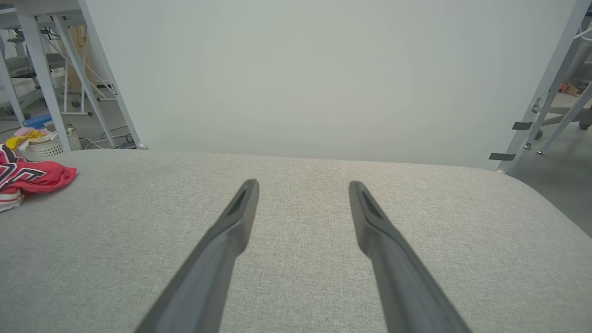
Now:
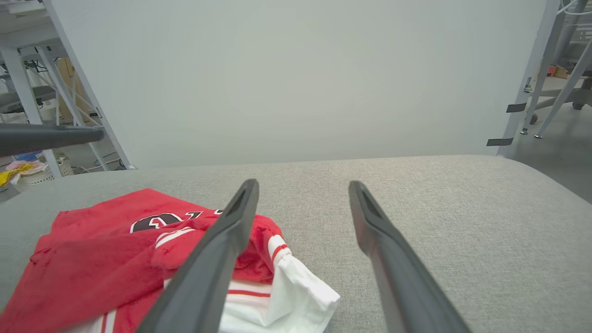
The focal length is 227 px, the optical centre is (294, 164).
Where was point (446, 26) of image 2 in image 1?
[465, 39]
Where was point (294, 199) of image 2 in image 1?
[305, 195]
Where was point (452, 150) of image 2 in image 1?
[455, 160]
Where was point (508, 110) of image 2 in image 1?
[514, 127]
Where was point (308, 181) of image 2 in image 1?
[317, 178]
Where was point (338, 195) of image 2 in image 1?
[346, 195]
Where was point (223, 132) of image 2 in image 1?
[235, 120]
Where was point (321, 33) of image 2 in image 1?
[342, 34]
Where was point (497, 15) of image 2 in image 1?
[515, 35]
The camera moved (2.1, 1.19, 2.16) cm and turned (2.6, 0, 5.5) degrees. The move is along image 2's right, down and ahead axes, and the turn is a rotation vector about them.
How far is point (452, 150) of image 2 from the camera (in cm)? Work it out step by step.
Match in image 1: (455, 160)
Lens distortion: small
With the camera's turn undone = (455, 160) rotated by (-2.6, 0, -5.5) degrees = (454, 155)
Shift in y = 155 − 150 = 5 px, too small to triangulate
Depth ≈ 62.6 cm
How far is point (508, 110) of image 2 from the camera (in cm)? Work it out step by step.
Match in image 1: (514, 127)
Lens distortion: too large to triangulate
Depth ≈ 55.7 cm
